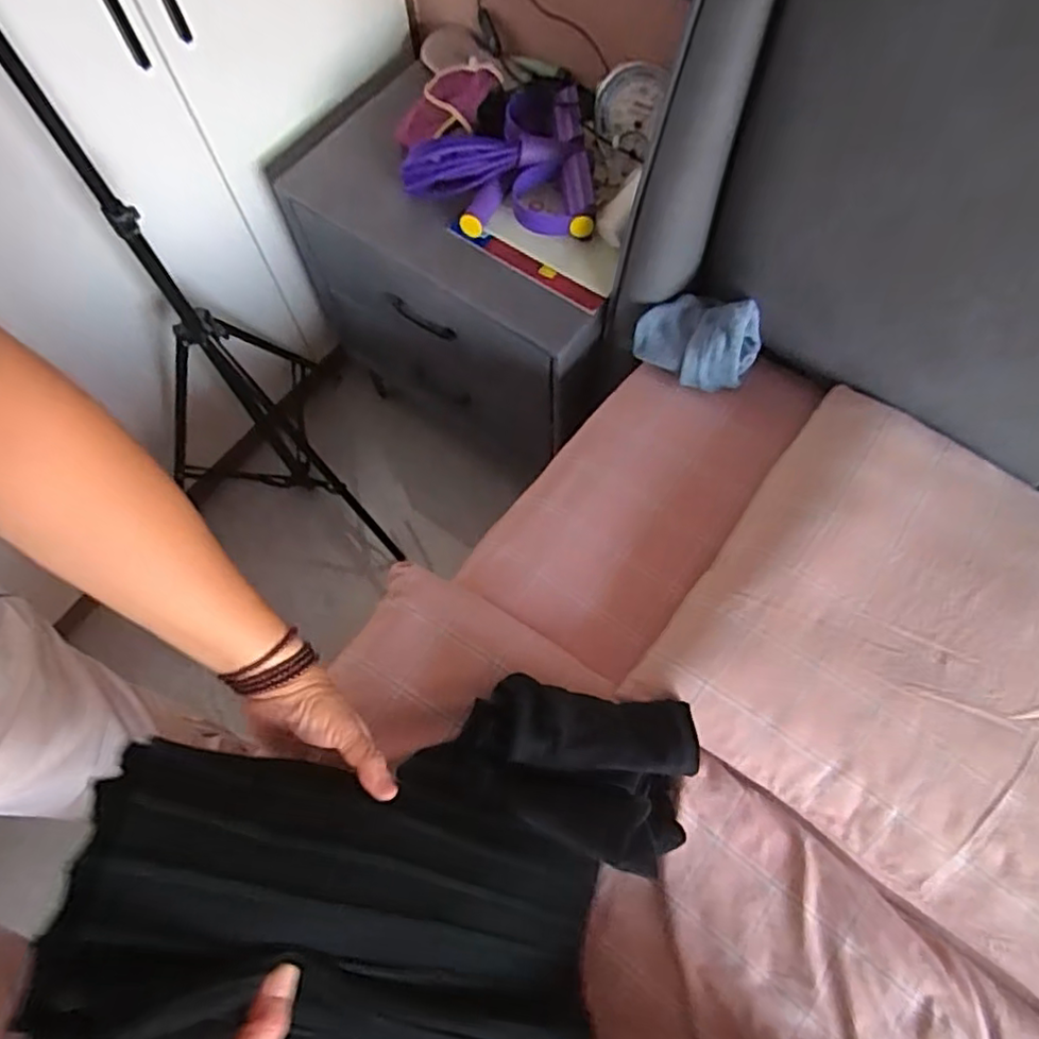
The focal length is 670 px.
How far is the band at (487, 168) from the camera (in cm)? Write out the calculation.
Edges: (401, 162), (591, 162)
Actual span ≈ 26.5 cm
Apparent span = 591 − 401 = 190 px
Distance from the camera = focal length × actual span ÷ apparent span = 670 × 26.5 ÷ 190 = 93.4 cm
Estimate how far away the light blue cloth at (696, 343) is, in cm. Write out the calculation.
Edges: (633, 343), (761, 343)
Actual span ≈ 15.0 cm
Apparent span = 761 − 633 = 128 px
Distance from the camera = focal length × actual span ÷ apparent span = 670 × 15.0 ÷ 128 = 78.5 cm
